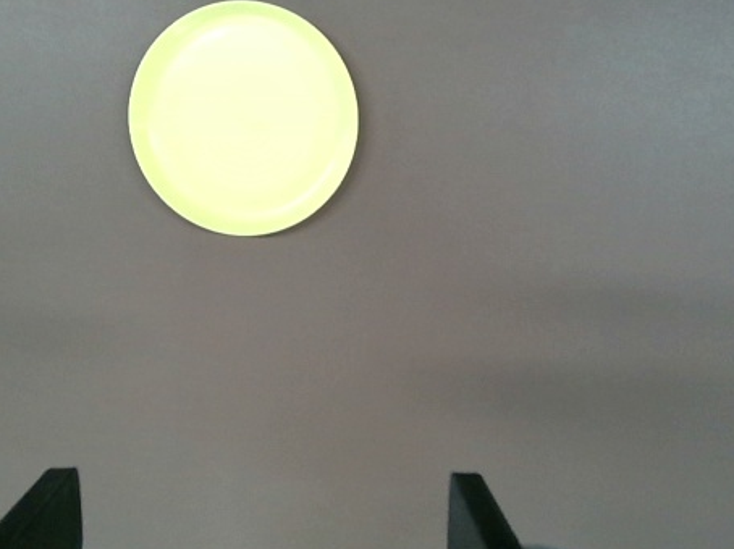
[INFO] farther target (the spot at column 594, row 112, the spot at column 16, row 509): spot at column 594, row 112
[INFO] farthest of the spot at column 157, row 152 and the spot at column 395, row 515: spot at column 395, row 515
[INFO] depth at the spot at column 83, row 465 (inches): 23
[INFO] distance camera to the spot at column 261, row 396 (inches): 22
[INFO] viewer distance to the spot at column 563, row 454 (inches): 23
